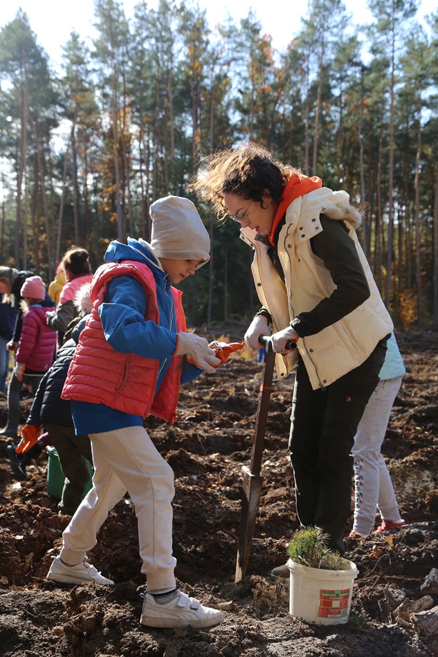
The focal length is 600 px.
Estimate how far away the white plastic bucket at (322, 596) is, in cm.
234.2
